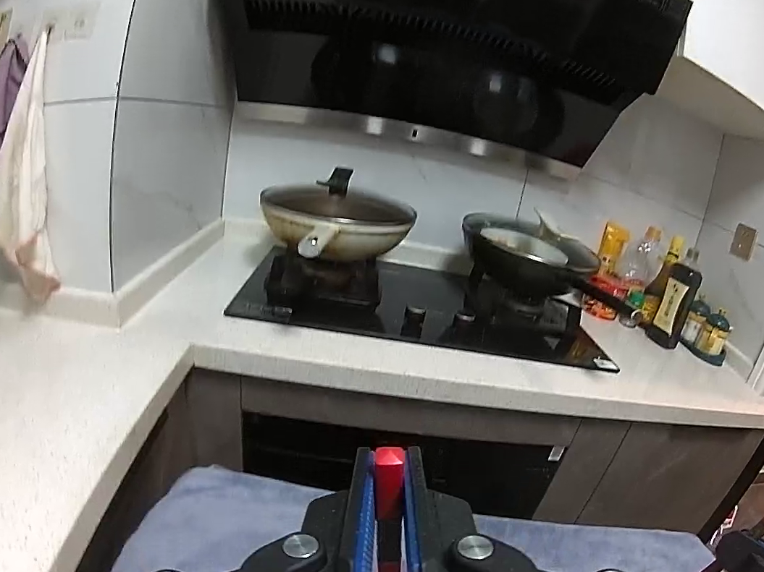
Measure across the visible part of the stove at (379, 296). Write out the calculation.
Physical size ≈ 71.8 cm
Edge pixels: (249, 277), (580, 326)
Size in pixels = √((580 − 249)² + (326 − 277)²) = 335 px
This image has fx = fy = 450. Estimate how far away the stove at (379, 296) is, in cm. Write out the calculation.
Distance from the camera = focal length × physical size ÷ size in pixels = 450 × 71.8 ÷ 335 = 96.4 cm
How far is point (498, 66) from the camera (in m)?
0.82
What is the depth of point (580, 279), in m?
0.81
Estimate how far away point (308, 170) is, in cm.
109.0
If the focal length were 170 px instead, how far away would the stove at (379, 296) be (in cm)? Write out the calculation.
Distance from the camera = focal length × physical size ÷ size in pixels = 170 × 71.8 ÷ 335 = 36.4 cm
